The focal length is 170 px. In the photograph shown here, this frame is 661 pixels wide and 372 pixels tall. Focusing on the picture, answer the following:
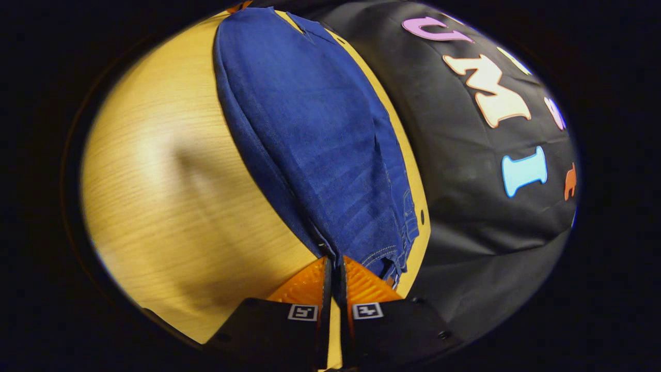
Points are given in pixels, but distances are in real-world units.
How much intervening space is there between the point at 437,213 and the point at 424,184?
0.533 feet

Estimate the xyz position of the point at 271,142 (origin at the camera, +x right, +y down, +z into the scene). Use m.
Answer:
(-0.038, -0.034, 0.097)

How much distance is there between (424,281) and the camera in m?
0.61

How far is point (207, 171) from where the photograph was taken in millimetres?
70

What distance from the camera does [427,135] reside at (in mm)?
510

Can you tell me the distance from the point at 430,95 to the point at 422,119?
0.12 metres

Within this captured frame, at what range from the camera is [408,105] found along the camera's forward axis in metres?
0.51

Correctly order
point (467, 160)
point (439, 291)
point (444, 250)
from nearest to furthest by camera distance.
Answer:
point (467, 160), point (439, 291), point (444, 250)

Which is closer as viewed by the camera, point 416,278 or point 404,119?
point 404,119

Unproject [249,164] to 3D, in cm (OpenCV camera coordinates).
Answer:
(-5.0, -1.8, 9.0)

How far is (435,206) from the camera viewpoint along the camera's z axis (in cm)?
60.2

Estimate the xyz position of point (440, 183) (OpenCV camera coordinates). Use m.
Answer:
(0.428, -0.028, 0.550)

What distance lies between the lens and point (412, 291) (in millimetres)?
597

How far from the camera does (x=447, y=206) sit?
22.24 inches

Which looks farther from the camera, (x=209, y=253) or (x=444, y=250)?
(x=444, y=250)

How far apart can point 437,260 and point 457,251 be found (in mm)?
135

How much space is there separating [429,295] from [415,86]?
3.365 ft

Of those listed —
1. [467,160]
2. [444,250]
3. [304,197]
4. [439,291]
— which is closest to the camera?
[304,197]

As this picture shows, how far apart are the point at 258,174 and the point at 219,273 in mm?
71

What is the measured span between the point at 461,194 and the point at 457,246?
31.8 cm

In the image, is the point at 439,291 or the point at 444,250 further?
the point at 444,250

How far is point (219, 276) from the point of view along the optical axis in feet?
0.20

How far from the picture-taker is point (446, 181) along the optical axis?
1.726ft
